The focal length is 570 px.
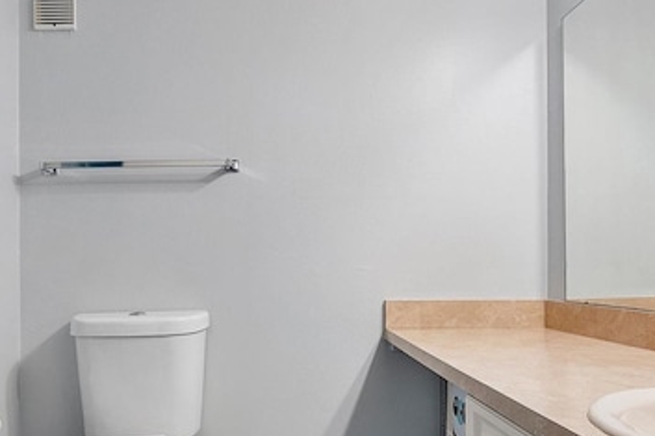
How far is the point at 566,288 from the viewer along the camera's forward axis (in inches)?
73.3

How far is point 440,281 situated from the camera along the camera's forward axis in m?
1.94

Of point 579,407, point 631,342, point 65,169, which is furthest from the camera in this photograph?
point 65,169

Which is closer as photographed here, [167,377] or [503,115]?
[167,377]

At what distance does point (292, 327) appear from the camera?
6.14 feet

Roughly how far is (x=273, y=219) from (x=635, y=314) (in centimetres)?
107

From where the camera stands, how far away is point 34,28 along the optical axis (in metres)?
1.88

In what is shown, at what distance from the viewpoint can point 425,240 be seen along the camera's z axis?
1.94 m

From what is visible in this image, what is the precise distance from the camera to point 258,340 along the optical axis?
1.85 m

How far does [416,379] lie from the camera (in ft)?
6.24

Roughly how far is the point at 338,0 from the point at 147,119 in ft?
2.46

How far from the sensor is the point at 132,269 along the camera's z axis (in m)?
1.84

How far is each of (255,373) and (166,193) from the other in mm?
670

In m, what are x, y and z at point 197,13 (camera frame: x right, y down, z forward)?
(-0.44, -0.67, 1.93)

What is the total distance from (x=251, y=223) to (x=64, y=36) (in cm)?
88

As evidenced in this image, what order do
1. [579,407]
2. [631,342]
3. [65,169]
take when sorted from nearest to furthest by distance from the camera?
[579,407]
[631,342]
[65,169]

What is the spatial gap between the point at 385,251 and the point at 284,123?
1.78 feet

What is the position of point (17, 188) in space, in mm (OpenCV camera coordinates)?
(-1033, -96, 1819)

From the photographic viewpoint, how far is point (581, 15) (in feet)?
6.09

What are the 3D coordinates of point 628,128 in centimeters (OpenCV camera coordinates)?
(79, -23, 161)

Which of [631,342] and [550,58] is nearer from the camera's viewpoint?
[631,342]

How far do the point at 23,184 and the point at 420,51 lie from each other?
1.40 metres

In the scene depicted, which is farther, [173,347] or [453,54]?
[453,54]
